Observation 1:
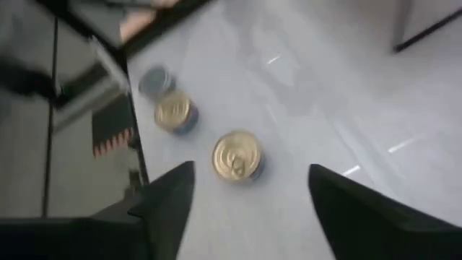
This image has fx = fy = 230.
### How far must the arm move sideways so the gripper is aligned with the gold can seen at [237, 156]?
0.2 centimetres to the left

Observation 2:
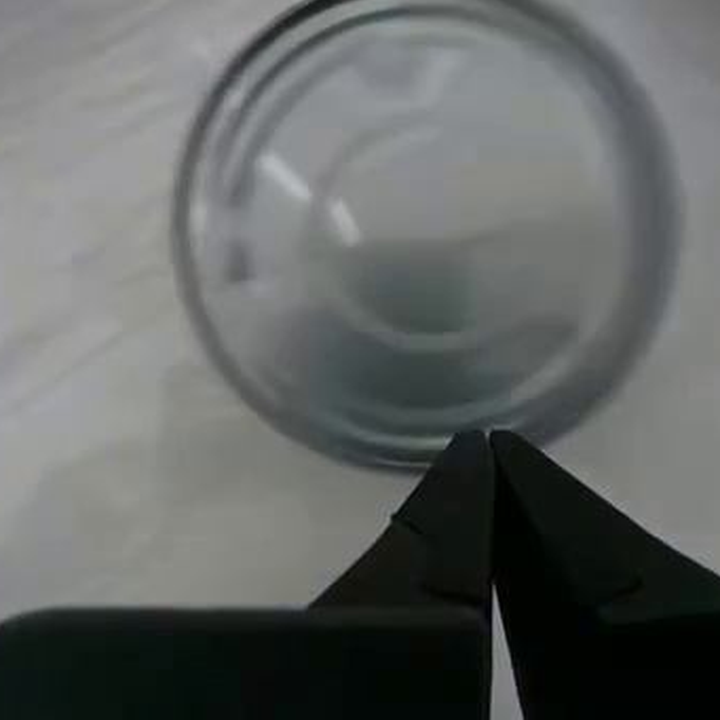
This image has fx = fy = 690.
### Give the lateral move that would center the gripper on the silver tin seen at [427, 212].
0.8 centimetres to the left

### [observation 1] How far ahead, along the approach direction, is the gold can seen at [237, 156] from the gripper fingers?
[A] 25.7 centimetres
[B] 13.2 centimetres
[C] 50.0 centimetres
[A] 25.7 centimetres

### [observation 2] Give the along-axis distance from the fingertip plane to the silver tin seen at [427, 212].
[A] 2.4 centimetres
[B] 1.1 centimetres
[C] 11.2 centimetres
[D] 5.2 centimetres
[D] 5.2 centimetres

